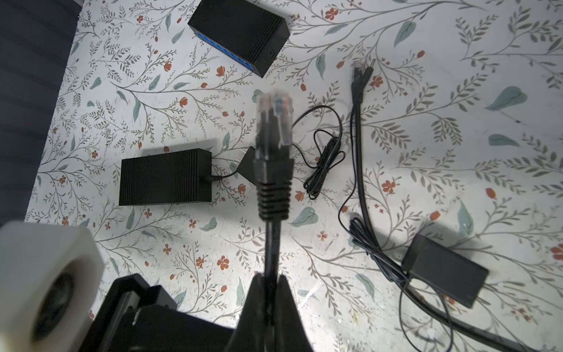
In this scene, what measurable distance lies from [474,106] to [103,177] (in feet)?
1.720

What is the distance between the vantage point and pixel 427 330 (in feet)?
0.666

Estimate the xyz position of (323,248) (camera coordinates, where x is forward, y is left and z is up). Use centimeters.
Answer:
(23.4, -4.7, -7.7)

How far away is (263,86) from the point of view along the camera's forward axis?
27.5cm

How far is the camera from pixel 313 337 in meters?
0.227

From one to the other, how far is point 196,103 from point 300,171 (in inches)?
7.50

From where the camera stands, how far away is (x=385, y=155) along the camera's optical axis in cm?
22.8

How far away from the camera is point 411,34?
0.234 metres

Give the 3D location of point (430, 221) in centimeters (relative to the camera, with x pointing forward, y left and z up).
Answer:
(21.1, -14.9, -4.2)

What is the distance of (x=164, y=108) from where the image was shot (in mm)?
317

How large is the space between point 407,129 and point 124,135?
1.385 feet

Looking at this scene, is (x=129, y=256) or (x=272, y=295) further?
(x=129, y=256)

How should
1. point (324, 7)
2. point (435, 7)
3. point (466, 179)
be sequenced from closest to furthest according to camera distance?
1. point (466, 179)
2. point (435, 7)
3. point (324, 7)

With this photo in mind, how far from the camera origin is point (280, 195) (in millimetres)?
74

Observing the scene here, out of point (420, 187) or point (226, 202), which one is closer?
point (420, 187)

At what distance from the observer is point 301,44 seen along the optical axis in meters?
0.267

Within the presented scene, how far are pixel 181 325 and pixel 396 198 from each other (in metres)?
0.214
